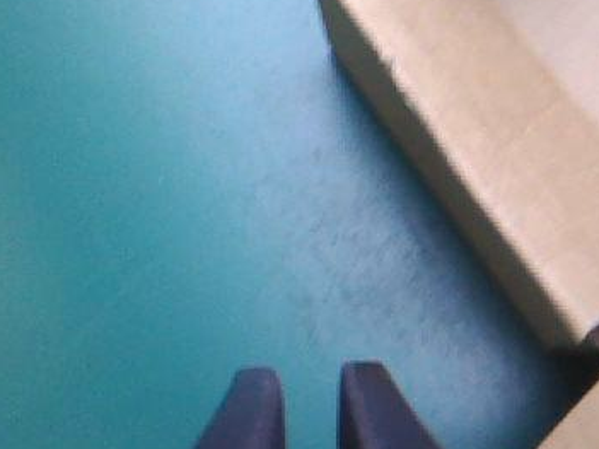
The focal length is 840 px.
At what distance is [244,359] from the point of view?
1.289ft

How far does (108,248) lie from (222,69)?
107mm

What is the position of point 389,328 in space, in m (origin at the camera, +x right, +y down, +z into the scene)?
(0.041, 0.048, 0.388)

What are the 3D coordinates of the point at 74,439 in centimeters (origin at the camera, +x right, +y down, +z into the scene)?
(-10.4, 9.9, 39.4)

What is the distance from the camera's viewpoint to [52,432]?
0.396m

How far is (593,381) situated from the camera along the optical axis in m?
0.371

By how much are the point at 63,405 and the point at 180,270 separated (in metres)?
0.082

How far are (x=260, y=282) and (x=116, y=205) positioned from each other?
82 mm

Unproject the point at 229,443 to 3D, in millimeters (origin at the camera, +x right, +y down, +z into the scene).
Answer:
(-8, 24, 93)

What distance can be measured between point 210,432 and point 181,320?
0.308m

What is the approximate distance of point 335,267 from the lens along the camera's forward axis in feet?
1.306

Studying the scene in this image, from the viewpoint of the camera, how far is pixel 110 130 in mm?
427

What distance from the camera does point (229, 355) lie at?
394mm

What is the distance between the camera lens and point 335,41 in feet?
1.265

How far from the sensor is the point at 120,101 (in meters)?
0.431

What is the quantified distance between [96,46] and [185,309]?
14.8 cm

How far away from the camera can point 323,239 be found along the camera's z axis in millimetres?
402

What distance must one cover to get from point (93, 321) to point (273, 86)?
146 mm
